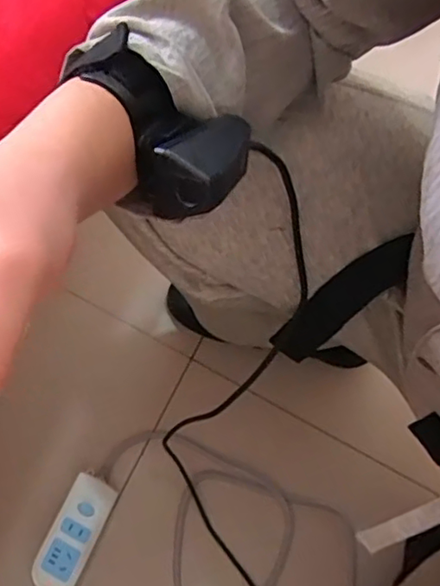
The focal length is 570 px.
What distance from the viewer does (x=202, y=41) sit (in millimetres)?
288

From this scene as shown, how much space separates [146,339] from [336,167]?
433 millimetres

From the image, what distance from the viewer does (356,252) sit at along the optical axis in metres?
0.444

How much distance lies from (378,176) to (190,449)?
16.58 inches

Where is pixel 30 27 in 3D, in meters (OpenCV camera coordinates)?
(-0.122, -0.171, 0.336)

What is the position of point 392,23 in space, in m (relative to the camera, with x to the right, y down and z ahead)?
(0.089, -0.149, 0.322)

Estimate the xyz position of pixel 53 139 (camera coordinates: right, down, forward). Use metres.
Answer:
(-0.068, -0.063, 0.217)

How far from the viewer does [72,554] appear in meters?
0.623

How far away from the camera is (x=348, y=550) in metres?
0.722

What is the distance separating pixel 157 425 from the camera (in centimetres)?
73.4

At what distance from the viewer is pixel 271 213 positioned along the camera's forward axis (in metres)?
0.414

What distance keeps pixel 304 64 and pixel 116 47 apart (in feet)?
0.450

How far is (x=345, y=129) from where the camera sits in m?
0.415

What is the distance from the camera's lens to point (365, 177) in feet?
1.395

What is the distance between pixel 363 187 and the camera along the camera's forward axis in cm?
42.7
